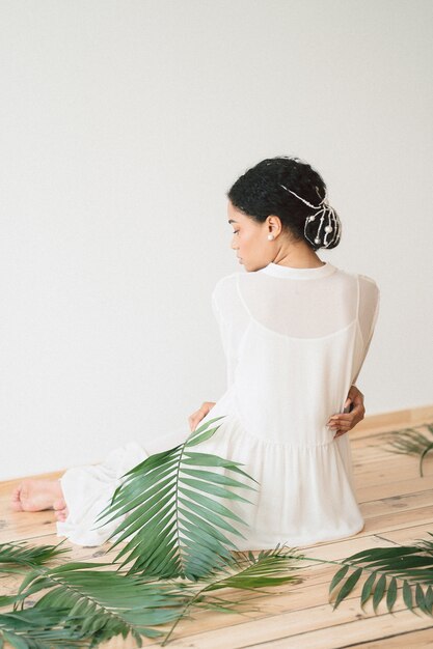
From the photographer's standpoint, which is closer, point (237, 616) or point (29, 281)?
point (237, 616)

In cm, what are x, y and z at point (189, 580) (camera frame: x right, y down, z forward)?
(-7, 68, 241)

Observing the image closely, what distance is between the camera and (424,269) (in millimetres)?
4414

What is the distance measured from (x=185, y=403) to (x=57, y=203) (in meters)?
1.02

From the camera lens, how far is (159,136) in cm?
370

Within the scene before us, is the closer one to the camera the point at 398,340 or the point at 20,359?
the point at 20,359

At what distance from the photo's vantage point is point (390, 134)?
424 cm

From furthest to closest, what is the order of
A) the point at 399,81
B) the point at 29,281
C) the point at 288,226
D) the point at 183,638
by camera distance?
the point at 399,81, the point at 29,281, the point at 288,226, the point at 183,638

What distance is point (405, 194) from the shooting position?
4316 mm

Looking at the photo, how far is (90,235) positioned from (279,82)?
1.09 meters

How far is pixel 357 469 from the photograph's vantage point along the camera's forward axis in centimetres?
367

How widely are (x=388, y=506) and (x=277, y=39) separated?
6.70 feet

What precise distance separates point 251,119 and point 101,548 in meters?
1.97

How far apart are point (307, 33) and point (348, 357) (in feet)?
6.28

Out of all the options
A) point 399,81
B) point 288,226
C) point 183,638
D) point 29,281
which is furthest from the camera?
point 399,81

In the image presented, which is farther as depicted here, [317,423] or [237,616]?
[317,423]

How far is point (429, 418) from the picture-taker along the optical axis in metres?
4.49

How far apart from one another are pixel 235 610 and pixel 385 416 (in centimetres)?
228

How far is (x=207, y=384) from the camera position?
3965mm

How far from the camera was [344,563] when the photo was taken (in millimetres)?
2498

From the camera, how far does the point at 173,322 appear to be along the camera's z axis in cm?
383

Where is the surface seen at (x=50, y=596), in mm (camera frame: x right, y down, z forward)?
(-398, 653, 2178)

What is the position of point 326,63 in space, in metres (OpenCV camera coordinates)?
(0.49, -1.16, 4.05)
